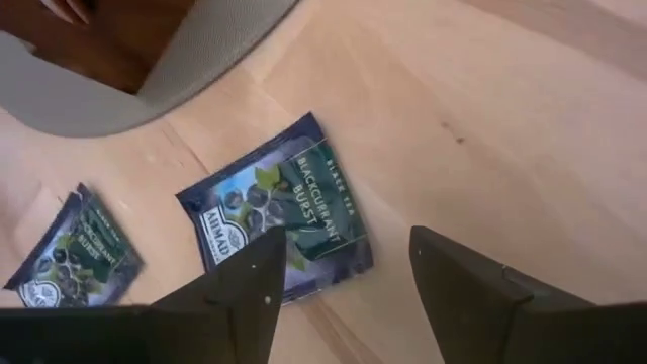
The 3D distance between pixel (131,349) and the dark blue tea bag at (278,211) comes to 10.3 centimeters.
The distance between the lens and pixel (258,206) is 14.2 centimeters.
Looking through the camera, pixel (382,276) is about 12.3 centimeters away.
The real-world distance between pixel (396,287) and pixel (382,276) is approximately 0.6 centimeters.
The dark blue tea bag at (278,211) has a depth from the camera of 13.9 centimeters.
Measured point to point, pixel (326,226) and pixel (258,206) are 3.2 centimeters apart.
